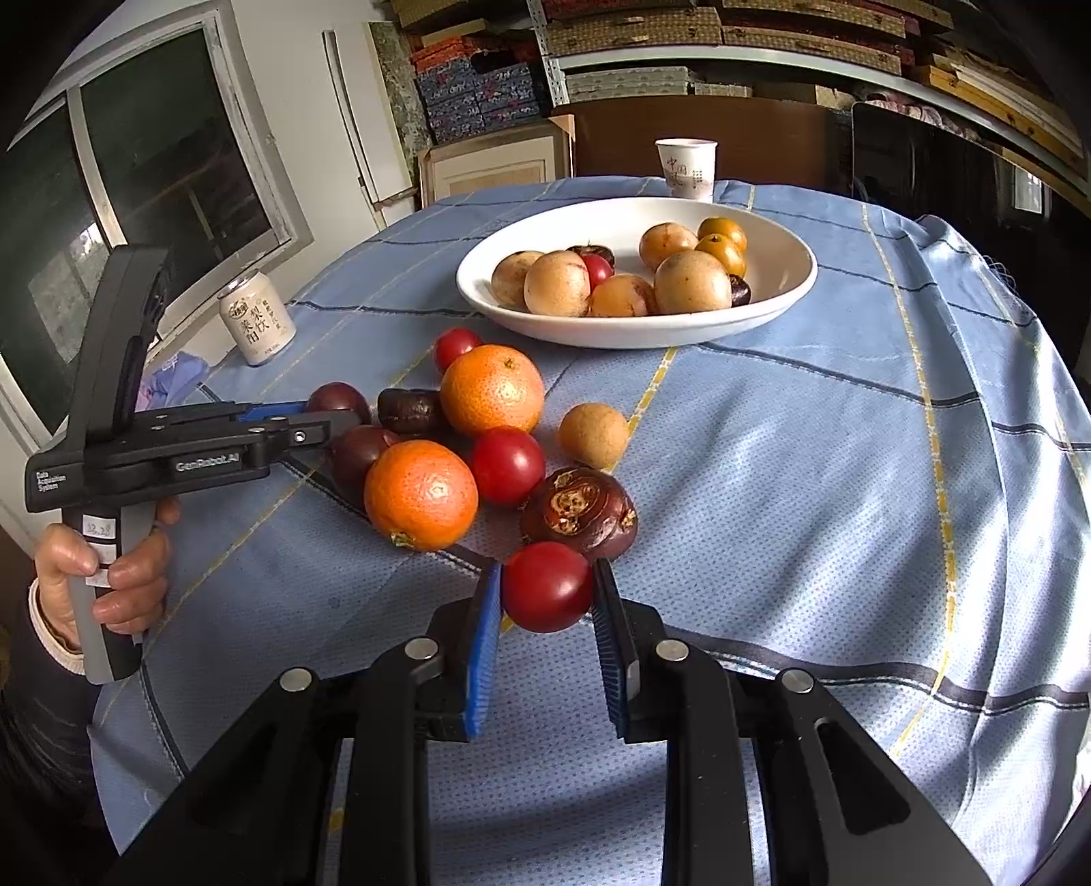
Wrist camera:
For the white bowl located at <782, 268> to reach the orange located at <418, 490>, which depth direction relative to the camera is needed: farther or closer?
1: farther
2: closer
2
Locate the small red tomato located at <547, 579> first; is the white bowl located at <782, 268> on its left or right side in the image?
1: right
2: left
1
In image coordinates, is the white bowl located at <782, 268> located right or left of the orange located at <418, 490>?
1: right
2: left
1
Would you say the white bowl located at <782, 268> is farther from the viewer than the small red tomato located at <547, 579>, or closer to the viewer?
1: closer
2: farther
2
Is the orange located at <418, 490> slimmer than 0.068m?
1: No
2: Yes
2
